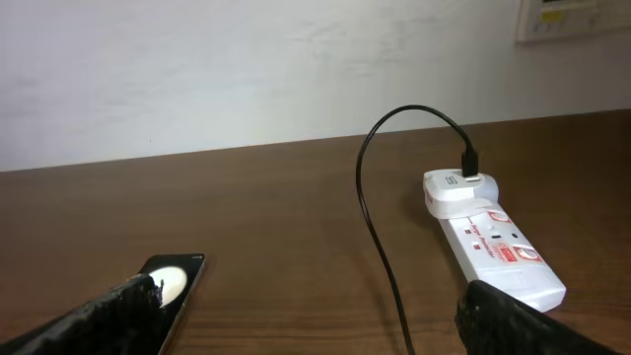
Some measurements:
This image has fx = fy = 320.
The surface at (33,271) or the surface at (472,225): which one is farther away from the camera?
The surface at (33,271)
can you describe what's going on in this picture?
a brown wooden surface sits against a pale wall, with a white power strip on the right and a black cable running from the adapter on it. on the left there's a flat dark object with a pale round patch on it. two dark gripper fingers poke in from the bottom corners.
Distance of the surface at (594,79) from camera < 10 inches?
No
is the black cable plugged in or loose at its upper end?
plugged in
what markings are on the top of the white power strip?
it has red markings printed on its white surface.
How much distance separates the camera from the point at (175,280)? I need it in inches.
13.0 inches
